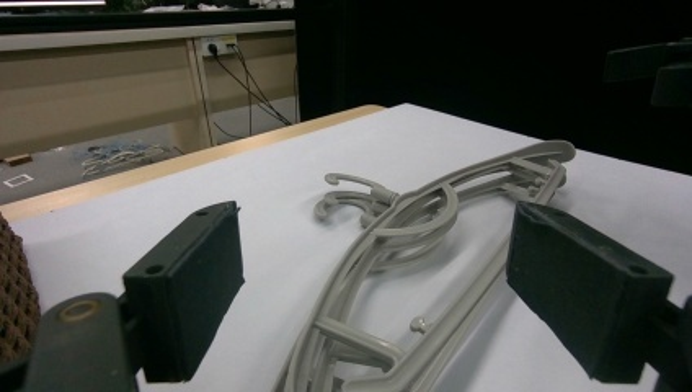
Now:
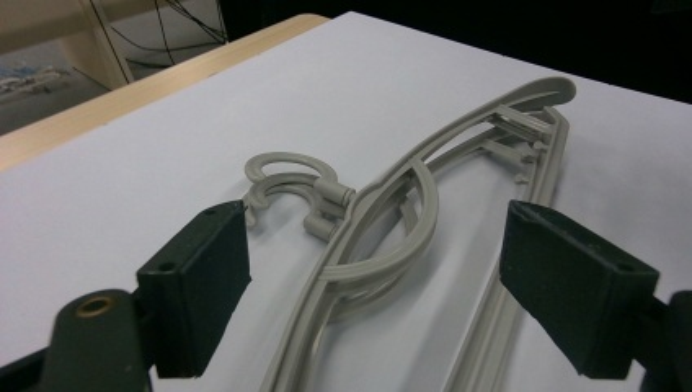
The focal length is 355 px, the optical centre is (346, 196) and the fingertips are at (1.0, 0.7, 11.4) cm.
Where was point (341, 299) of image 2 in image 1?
[383, 254]
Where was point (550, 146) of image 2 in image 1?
[548, 180]
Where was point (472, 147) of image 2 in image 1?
[492, 187]
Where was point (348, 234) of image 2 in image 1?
[392, 215]
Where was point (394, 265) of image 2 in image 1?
[422, 233]
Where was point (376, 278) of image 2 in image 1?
[408, 242]
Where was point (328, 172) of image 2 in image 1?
[380, 186]
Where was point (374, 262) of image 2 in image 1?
[408, 229]
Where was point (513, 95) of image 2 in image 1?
[524, 151]
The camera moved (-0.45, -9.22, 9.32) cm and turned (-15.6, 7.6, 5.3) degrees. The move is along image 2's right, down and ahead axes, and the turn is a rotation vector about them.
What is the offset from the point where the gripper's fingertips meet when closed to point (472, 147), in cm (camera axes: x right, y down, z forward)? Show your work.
Match in image 1: (492, 187)
Lens distortion: small
Without the rotation = (492, 187) rotated by (15.6, -7.6, -5.3) degrees = (439, 78)
Shift in y = 78 − 147 = -69 px
Pixels from centre = 78 − 196 = -118 px
Depth = (focal length × move down − pixels from centre × move ahead) ÷ shift = (355 × (-9.22) − (-118) × 9.32) ÷ (-69) = (-3273.1 − (-1099.76)) ÷ (-69) = -2173.34 ÷ (-69) = 31.5 cm
Right of the camera = (x − centre x) × depth ÷ focal length = (472 − 346) × 31.5 ÷ 355 = 11.2 cm
Down from the camera = (y − centre y) × depth ÷ focal length = (147 − 196) × 31.5 ÷ 355 = -4.3 cm
Offset = (right, down, depth) − fingertips = (11.2, -4.3, 31.5) − (1.0, 0.7, 11.4) = (10.2, -5.0, 20.1) cm
Between the fingers? no
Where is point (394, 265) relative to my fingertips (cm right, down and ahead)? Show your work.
Match in image 1: (422, 233)
Lens distortion: small
Without the rotation = (422, 233) rotated by (15.6, -7.6, -5.3) degrees = (373, 131)
Shift in y = 131 − 265 = -134 px
Pixels from centre = 131 − 196 = -65 px
Depth = (focal length × move down − pixels from centre × move ahead) ÷ shift = (355 × (-9.22) − (-65) × 9.32) ÷ (-134) = (-3273.1 − (-605.8)) ÷ (-134) = -2667.3 ÷ (-134) = 19.9 cm
Right of the camera = (x − centre x) × depth ÷ focal length = (394 − 346) × 19.9 ÷ 355 = 2.7 cm
Down from the camera = (y − centre y) × depth ÷ focal length = (265 − 196) × 19.9 ÷ 355 = 3.9 cm
Offset = (right, down, depth) − fingertips = (2.7, 3.9, 19.9) − (1.0, 0.7, 11.4) = (1.7, 3.2, 8.5) cm
Between the fingers? no
